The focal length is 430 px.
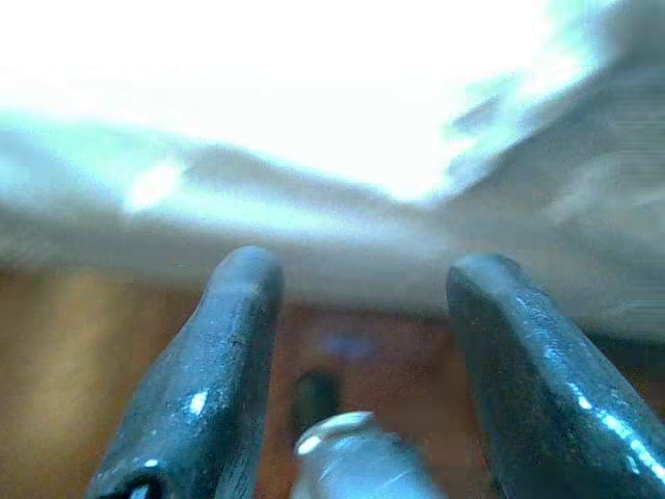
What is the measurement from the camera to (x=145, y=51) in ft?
0.725

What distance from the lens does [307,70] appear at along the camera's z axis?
231 millimetres

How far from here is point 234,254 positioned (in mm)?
94

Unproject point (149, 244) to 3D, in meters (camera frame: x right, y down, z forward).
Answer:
(-0.118, -0.002, 0.266)

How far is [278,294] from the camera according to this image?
3.58 inches

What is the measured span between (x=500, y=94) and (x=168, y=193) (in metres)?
0.180

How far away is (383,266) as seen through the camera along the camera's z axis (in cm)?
28.2

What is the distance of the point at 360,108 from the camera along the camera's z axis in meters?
0.232

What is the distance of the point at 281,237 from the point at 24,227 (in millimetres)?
156

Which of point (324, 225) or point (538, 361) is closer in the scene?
point (538, 361)

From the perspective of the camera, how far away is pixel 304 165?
0.762 feet

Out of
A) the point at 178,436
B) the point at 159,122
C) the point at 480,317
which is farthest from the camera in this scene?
the point at 159,122

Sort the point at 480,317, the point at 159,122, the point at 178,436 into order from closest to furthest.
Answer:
the point at 178,436 → the point at 480,317 → the point at 159,122

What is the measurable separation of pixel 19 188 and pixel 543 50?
0.899ft

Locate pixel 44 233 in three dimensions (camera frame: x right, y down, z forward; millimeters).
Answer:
(-181, -9, 261)

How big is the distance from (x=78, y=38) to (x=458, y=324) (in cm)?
23.7

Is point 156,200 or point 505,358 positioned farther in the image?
point 156,200

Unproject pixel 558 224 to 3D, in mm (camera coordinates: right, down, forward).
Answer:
(129, -14, 248)

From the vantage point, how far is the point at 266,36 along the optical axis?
232 mm

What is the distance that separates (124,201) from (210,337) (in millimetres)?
204

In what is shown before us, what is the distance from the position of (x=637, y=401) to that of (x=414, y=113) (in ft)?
0.661

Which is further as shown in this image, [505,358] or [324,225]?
[324,225]

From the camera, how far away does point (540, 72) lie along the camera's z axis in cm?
19.0
